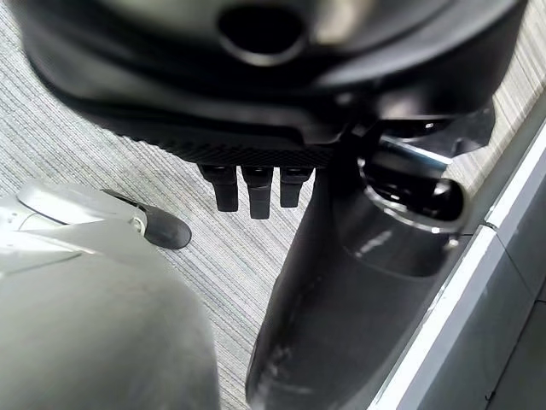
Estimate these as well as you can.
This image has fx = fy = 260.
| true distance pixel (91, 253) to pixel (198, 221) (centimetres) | 39.8 |
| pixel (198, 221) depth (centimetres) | 56.4 |
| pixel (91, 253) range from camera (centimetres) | 17.1 |
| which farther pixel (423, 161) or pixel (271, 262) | pixel (271, 262) |
